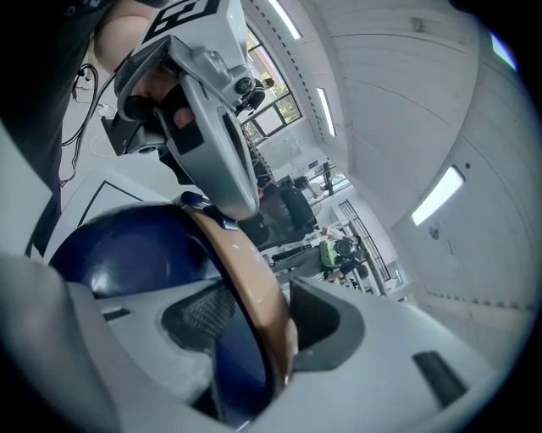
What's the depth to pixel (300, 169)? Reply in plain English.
It's about 4.83 m away.
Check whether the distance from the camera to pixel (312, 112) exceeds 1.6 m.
Yes
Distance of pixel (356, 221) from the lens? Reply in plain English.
It's 6.12 m away.
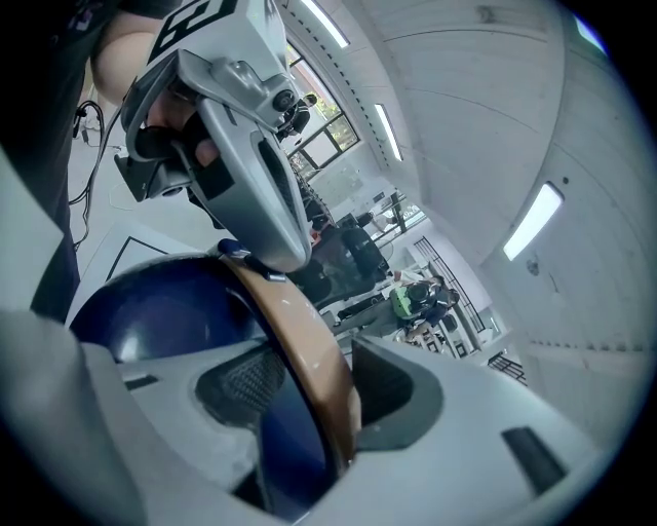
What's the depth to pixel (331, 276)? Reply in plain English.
It's about 1.08 m away.
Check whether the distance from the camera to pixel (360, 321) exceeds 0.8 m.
Yes
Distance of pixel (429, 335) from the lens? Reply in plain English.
It's 2.12 m away.
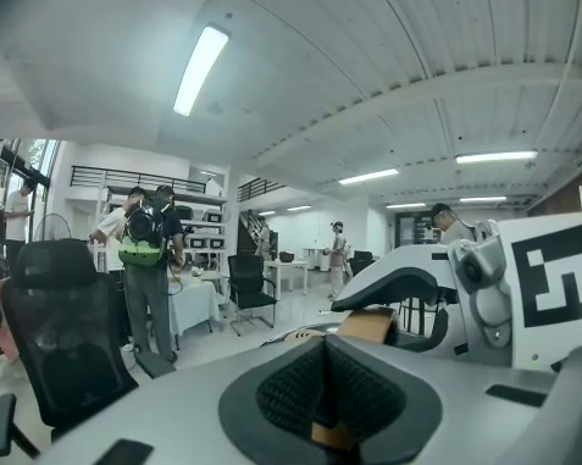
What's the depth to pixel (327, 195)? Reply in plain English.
It's about 4.71 m away.
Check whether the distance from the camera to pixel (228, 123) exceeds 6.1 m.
No
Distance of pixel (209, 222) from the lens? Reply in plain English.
It's 2.80 m away.
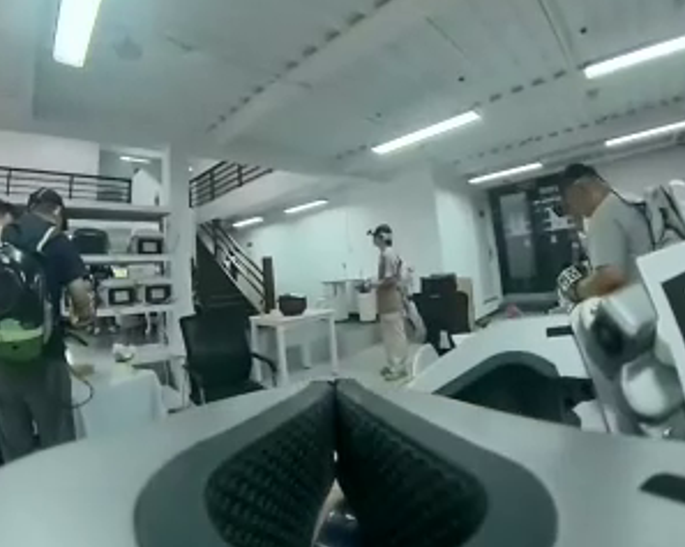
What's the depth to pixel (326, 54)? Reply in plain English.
It's about 2.17 m away.
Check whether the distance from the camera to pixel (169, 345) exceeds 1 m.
Yes
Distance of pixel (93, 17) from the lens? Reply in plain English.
It's 1.13 m away.
